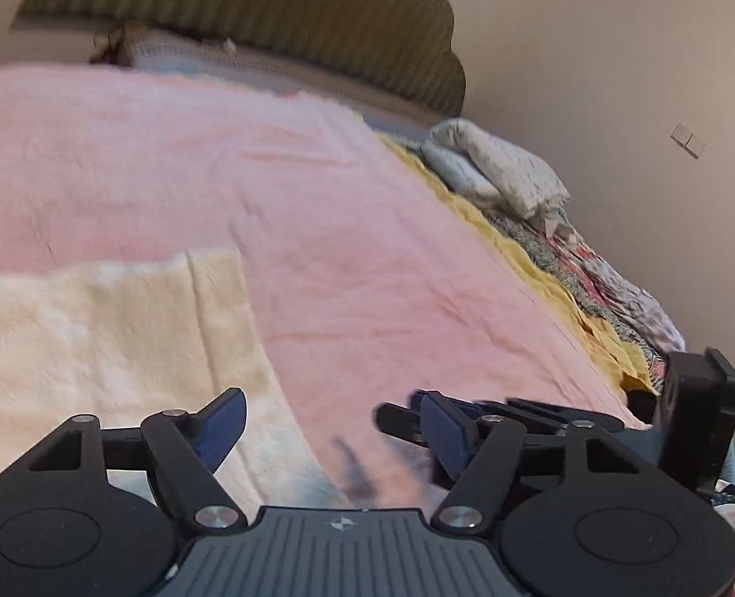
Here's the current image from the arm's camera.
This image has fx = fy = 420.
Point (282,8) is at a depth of 46.8 inches.
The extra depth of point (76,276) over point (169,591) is 5.9 inches.
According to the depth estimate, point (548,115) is 68.7 inches from the camera.
